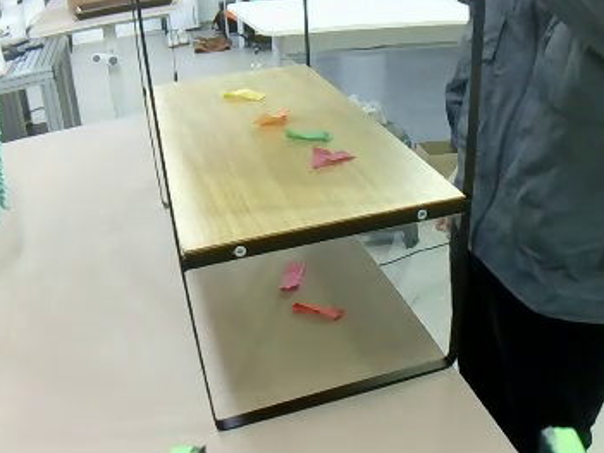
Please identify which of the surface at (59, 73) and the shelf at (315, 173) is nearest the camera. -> The shelf at (315, 173).
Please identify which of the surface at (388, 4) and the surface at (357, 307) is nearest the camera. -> The surface at (357, 307).
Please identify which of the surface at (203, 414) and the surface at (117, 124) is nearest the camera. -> The surface at (203, 414).
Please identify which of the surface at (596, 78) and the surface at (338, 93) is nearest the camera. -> The surface at (596, 78).
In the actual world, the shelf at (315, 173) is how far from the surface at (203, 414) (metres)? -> About 0.21 m.
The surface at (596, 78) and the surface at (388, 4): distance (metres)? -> About 1.82 m.
